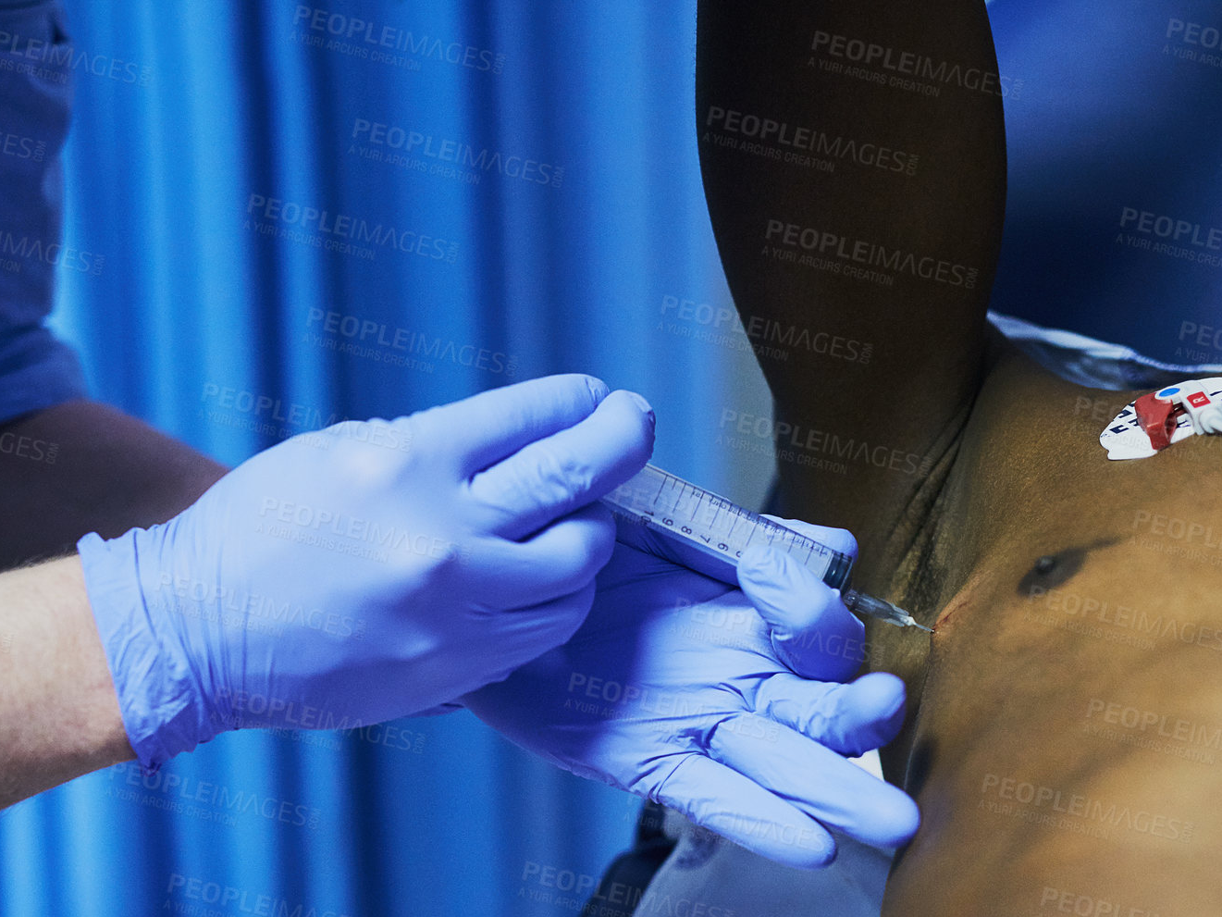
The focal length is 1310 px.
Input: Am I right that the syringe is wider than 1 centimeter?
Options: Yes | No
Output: Yes
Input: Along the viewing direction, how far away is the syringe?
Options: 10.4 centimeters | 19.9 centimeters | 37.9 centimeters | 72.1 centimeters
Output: 37.9 centimeters
